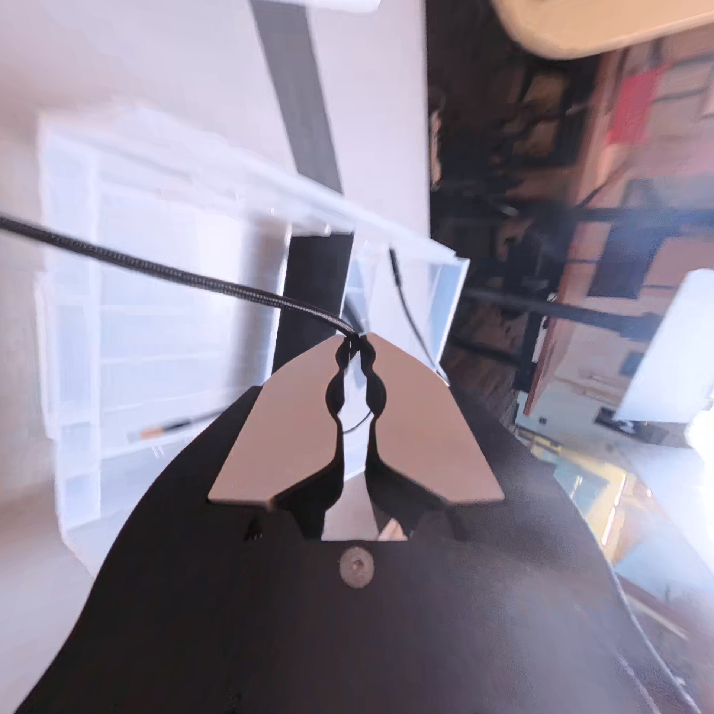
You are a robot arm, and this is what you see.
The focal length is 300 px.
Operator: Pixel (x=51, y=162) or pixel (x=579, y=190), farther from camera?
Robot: pixel (x=579, y=190)
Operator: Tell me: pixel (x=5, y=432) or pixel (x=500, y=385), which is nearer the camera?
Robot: pixel (x=5, y=432)
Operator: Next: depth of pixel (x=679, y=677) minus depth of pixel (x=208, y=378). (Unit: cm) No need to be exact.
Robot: 303 cm
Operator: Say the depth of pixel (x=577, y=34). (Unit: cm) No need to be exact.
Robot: 14 cm
